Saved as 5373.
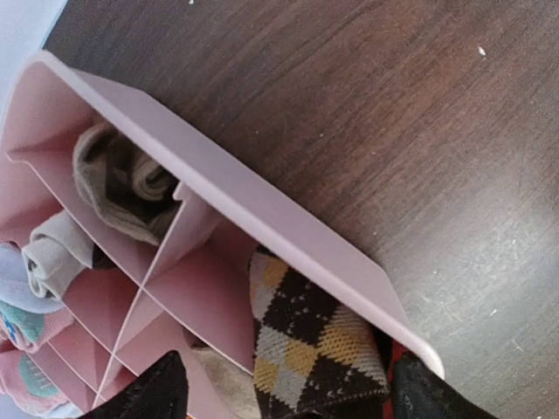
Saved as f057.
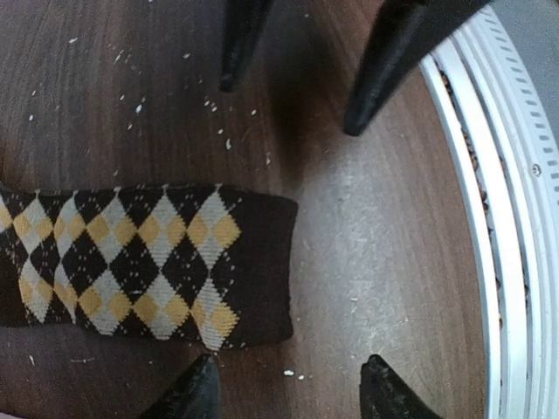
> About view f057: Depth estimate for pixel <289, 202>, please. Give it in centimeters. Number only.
14.7
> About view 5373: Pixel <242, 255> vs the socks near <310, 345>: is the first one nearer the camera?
no
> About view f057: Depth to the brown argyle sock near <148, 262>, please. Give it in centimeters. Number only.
13.3
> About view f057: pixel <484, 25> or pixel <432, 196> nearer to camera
pixel <432, 196>
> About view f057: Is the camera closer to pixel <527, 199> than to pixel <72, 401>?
no
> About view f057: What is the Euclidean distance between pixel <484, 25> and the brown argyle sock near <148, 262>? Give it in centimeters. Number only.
32.5
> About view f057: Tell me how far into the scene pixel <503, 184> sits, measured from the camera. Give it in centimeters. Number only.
16.6
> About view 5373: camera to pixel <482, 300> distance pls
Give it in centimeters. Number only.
15.3
